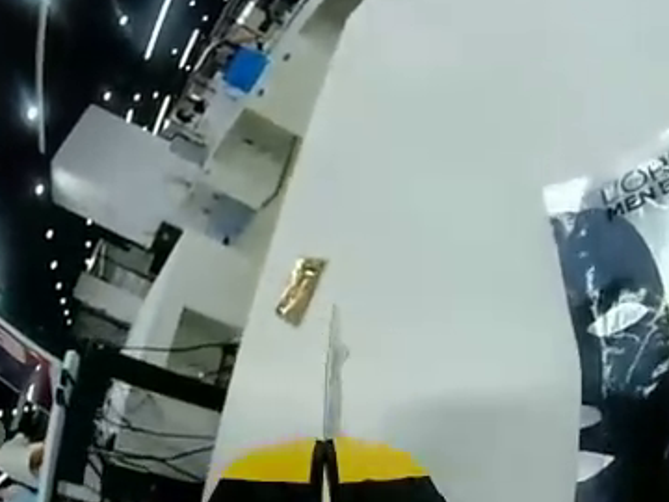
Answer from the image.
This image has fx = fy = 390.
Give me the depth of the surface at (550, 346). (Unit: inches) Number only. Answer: 5.3
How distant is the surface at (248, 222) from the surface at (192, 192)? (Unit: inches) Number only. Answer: 28.2
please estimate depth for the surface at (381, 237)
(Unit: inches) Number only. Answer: 11.2
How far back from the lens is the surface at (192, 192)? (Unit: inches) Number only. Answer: 161.7
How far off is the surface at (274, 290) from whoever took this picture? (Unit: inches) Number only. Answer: 16.6
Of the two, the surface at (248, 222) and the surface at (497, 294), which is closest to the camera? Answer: surface at (497, 294)
